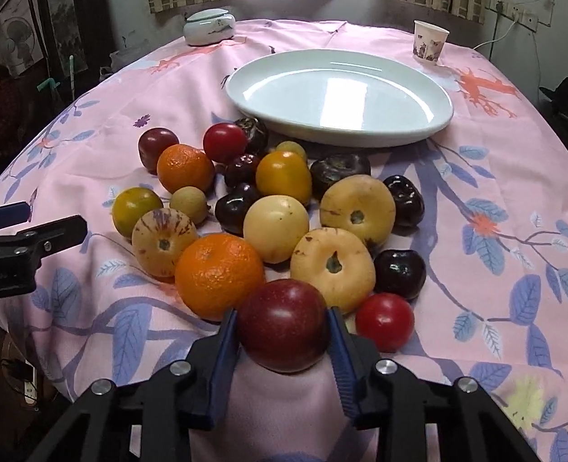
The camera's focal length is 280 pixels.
(1) Can you tell me which is farther away, the small red tomato seen at <384, 321> or the empty white plate seen at <341, 96>? Answer in a sentence.
Solution: Seen from the camera, of the small red tomato seen at <384, 321> and the empty white plate seen at <341, 96> the further one is the empty white plate.
(2) depth from camera for the dark red plum seen at <284, 332>
Answer in a sentence.
Solution: Along the camera's viewing axis, the dark red plum seen at <284, 332> is 3.8 inches out.
(3) Need the camera-distance difference: the surface at <142, 26> minus the surface at <145, 86>. Answer in a sentence.
Solution: The distance from the camera to the surface at <142, 26> exceeds that to the surface at <145, 86> by 28.9 inches.
(4) Measure the surface at <305, 322> to the dark red plum seen at <284, 332>, straight line. Answer in a sentence.
Solution: Measured in 3D, the distance from the surface at <305, 322> to the dark red plum seen at <284, 332> is 0.3 inches.
(5) Tell me the distance from the camera to the surface at <305, 322>. Answer in a sentence.
Solution: The range from the camera to the surface at <305, 322> is 3.9 inches.
(6) distance from camera to the surface at <296, 268>? Answer in a sentence.
Solution: In camera coordinates, the surface at <296, 268> has a depth of 5.4 inches.
